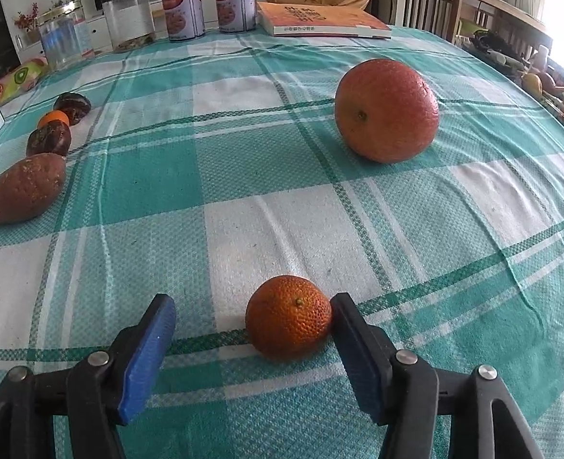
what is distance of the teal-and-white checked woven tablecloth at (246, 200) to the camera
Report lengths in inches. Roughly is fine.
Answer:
I'd estimate 7 inches.
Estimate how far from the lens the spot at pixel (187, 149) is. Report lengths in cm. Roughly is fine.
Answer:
Its depth is about 20 centimeters.
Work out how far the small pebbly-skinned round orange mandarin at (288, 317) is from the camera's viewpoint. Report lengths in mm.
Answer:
About 98 millimeters from the camera.
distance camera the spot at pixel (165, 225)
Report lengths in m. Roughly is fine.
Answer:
0.15 meters from the camera.
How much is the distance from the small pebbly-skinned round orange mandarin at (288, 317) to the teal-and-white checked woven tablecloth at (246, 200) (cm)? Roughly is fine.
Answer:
About 8 centimeters apart.
